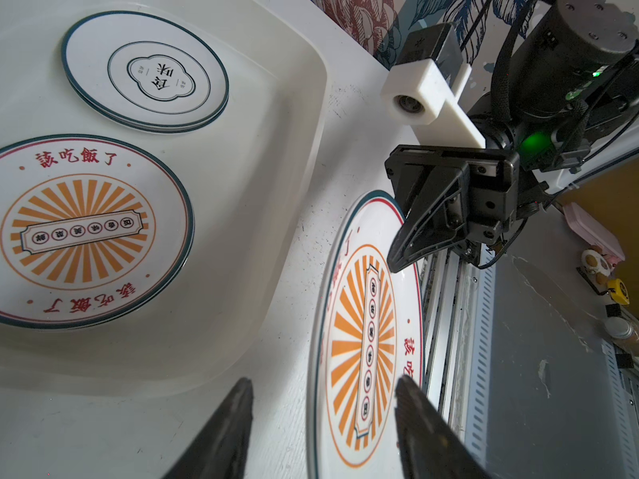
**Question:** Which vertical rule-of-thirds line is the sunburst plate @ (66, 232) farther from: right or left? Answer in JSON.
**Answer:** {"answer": "right"}

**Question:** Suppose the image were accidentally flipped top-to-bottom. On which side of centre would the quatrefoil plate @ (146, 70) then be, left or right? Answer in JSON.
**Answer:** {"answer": "left"}

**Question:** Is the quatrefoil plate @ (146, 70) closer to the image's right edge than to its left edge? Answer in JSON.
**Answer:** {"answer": "no"}

